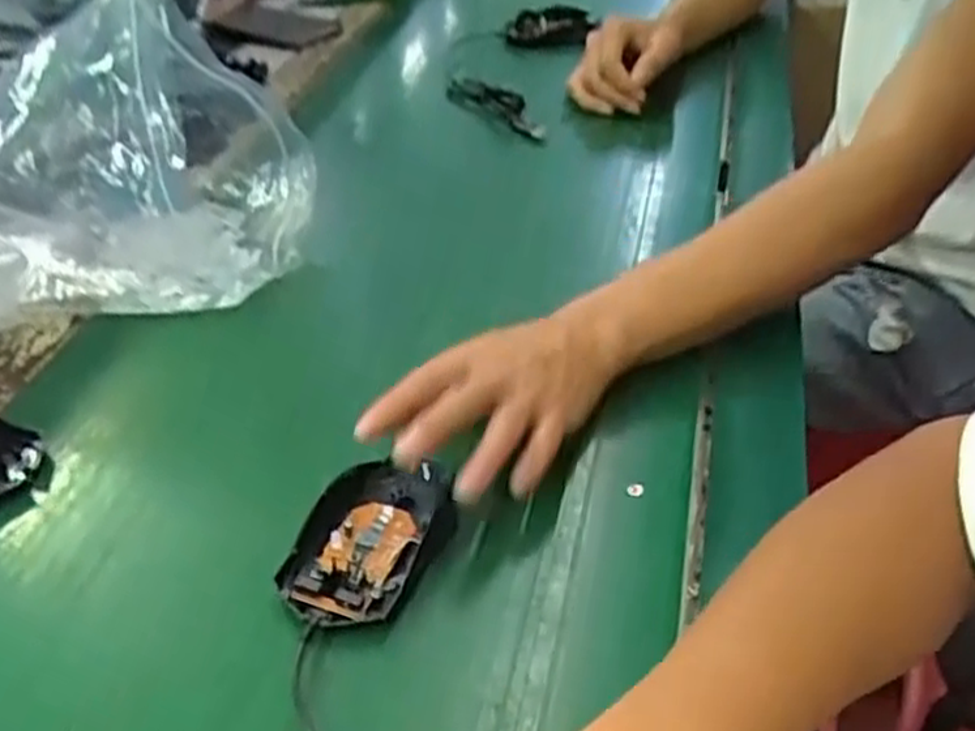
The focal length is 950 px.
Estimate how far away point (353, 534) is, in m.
0.453
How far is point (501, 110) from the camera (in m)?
0.819
